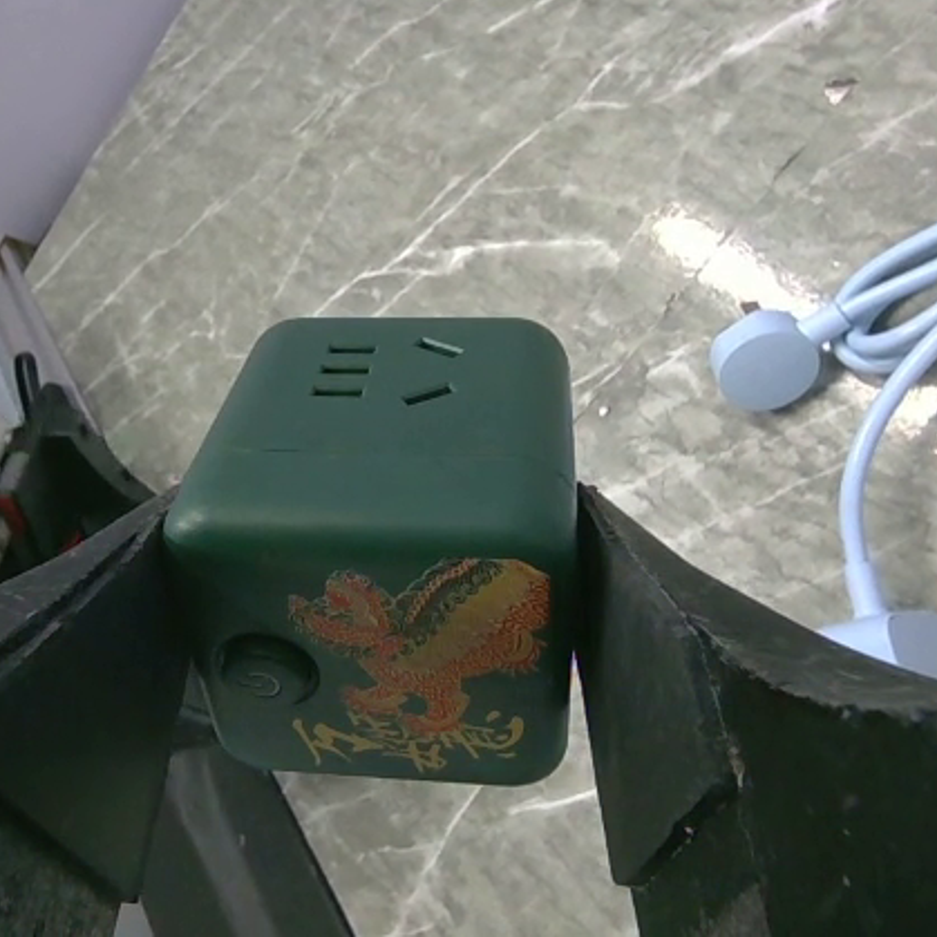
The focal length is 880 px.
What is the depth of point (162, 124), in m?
0.669
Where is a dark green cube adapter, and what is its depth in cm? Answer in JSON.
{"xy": [370, 528], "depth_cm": 11.3}
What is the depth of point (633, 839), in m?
0.100
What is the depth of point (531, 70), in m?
0.454
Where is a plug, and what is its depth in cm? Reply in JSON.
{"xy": [913, 640], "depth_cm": 26.4}
